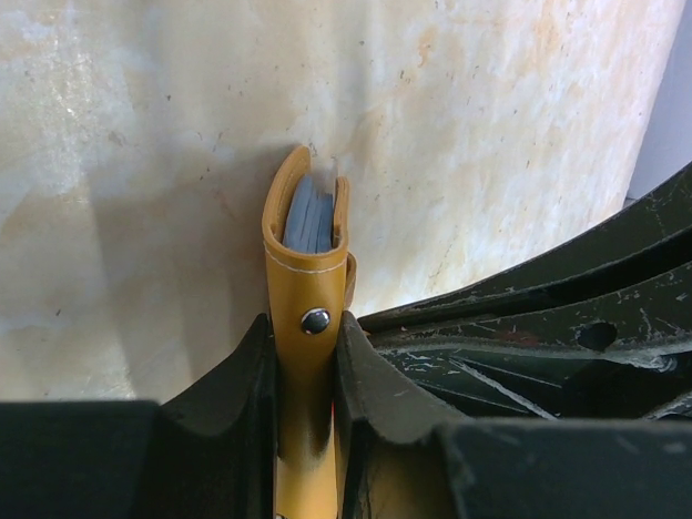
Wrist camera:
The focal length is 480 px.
**So how far away from us is the spot at pixel (329, 363) in this picture?
(A) 0.067 m
(B) 0.114 m**
(B) 0.114 m

**So how far away from us is the spot at pixel (640, 20) in this picture?
(A) 0.429 m
(B) 0.280 m**
(A) 0.429 m

**So how far away from us is the spot at pixel (424, 83) in this picture?
(A) 0.055 m
(B) 0.105 m
(C) 0.386 m
(D) 0.201 m**
(D) 0.201 m

**So how far away from us is the spot at pixel (274, 387) in this picture?
(A) 0.188 m
(B) 0.115 m**
(B) 0.115 m

**So how far away from us is the spot at pixel (575, 385) in this picture?
(A) 0.278 m
(B) 0.155 m**
(B) 0.155 m

**So how far away from us is the spot at pixel (670, 408) in this picture?
(A) 0.127 m
(B) 0.220 m**
(A) 0.127 m

